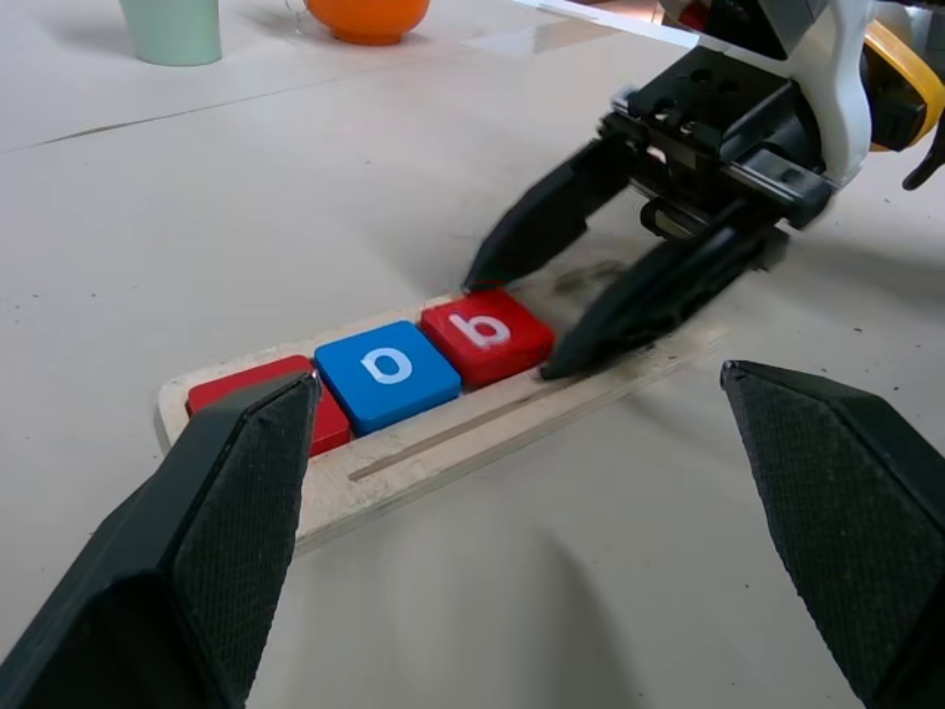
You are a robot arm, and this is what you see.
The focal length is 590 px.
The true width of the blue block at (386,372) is 3.2 centimeters.
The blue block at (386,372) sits 16.1 centimeters from the camera.
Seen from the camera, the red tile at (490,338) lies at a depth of 17.5 centimeters.
